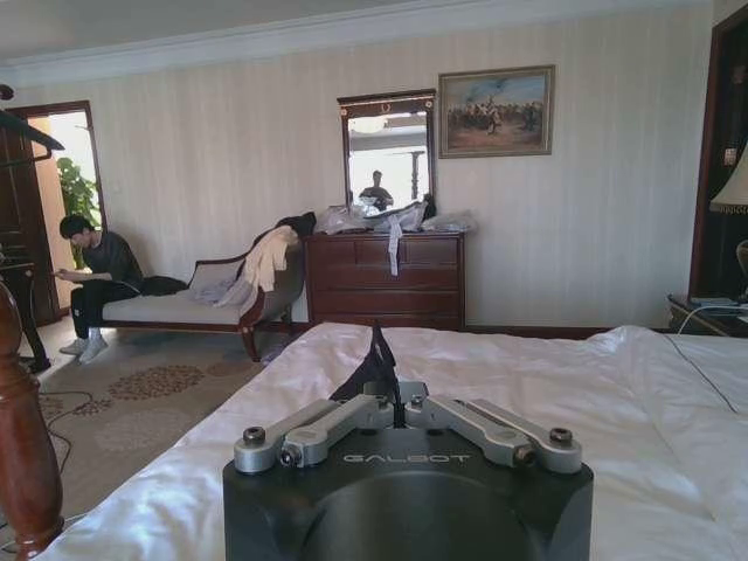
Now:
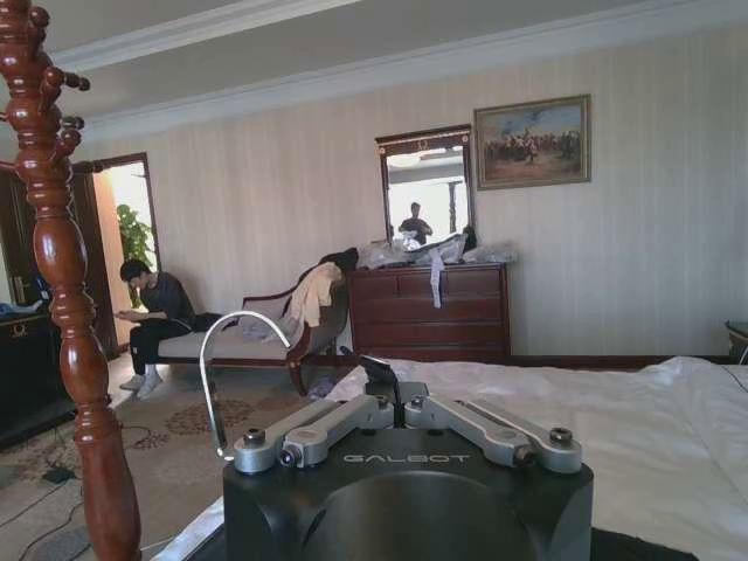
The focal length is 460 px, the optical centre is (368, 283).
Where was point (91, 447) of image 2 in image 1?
[1, 406]
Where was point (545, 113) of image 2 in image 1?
[509, 82]
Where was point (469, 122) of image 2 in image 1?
[433, 86]
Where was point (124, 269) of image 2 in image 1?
[64, 224]
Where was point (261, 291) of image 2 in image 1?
[214, 254]
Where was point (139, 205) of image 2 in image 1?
[82, 159]
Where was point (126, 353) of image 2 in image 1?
[68, 316]
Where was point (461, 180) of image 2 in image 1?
[424, 150]
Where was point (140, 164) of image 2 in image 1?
[82, 113]
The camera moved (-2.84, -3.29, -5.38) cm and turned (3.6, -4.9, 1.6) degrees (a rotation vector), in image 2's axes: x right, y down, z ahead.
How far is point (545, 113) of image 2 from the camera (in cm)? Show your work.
Match in image 1: (509, 82)
Lens distortion: small
With the camera's turn undone = (509, 82) rotated by (-3.6, 4.9, -1.6) degrees = (544, 106)
Disparity in y = 106 - 113 = -7 px, too small to triangulate
Estimated depth ≈ 333.8 cm
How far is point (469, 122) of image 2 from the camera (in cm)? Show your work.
Match in image 1: (433, 86)
Lens distortion: small
With the camera's turn undone = (433, 86) rotated by (-3.6, 4.9, -1.6) degrees = (466, 114)
Disparity in y = 114 - 122 = -8 px, too small to triangulate
Estimated depth ≈ 351.8 cm
